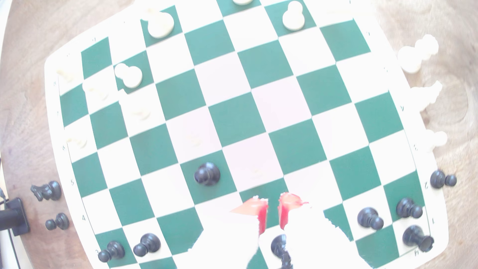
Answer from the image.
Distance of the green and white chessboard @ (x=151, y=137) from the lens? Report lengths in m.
0.250 m
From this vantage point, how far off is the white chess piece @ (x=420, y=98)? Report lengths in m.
0.221 m
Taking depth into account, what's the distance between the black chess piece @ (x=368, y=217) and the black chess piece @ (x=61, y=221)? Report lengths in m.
0.287 m
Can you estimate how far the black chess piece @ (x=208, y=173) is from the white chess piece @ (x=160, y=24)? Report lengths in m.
0.140 m
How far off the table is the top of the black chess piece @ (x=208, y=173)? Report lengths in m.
0.031 m
